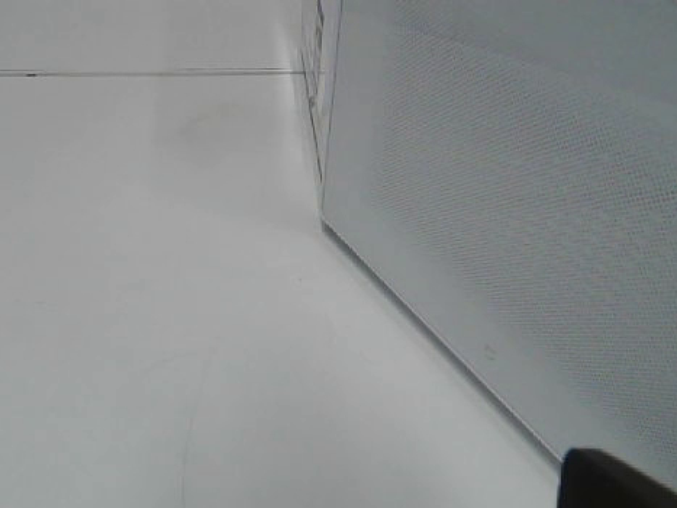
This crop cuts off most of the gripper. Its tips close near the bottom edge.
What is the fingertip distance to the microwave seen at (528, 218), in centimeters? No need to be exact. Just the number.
28
